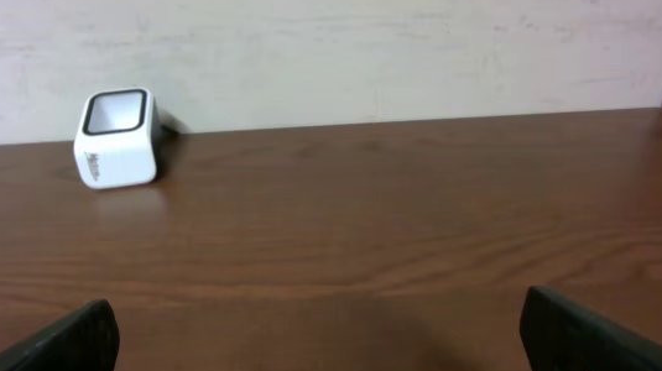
the white barcode scanner distance from viewpoint ... 18.2 inches.
fingertip-to-white barcode scanner lateral offset ... 8.8 inches left.
